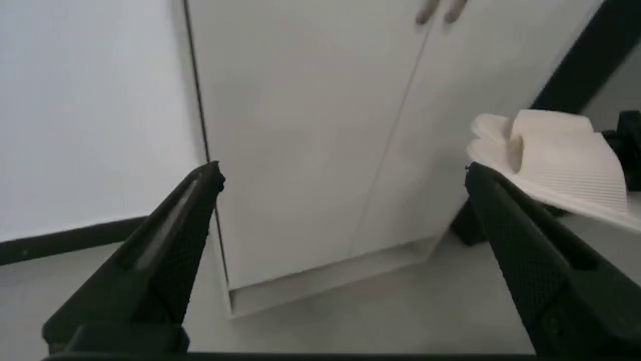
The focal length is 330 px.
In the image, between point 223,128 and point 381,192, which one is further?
point 381,192

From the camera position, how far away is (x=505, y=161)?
0.275 m

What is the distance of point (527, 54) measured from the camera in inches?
16.83

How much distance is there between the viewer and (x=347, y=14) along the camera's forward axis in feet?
0.927

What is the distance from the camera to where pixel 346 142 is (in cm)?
39.7

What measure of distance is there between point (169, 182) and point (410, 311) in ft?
1.947

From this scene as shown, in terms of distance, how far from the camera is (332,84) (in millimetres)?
328

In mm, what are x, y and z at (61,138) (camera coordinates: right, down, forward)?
(-402, -75, 507)

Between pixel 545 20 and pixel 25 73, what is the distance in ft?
2.237

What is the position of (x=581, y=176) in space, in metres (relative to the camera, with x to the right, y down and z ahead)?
(0.194, -0.007, 0.234)

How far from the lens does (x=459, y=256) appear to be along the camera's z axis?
86.7 cm

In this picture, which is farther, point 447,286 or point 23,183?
point 447,286

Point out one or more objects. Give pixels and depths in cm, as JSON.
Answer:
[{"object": "cabinet", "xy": [331, 119], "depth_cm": 36.1}]

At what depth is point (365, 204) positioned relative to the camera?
0.516 meters

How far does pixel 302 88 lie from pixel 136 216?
53.1 centimetres

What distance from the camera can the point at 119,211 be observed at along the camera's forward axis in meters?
0.645

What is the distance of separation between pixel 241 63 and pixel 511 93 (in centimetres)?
40.5

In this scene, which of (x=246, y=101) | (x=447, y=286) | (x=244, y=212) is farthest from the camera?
(x=447, y=286)
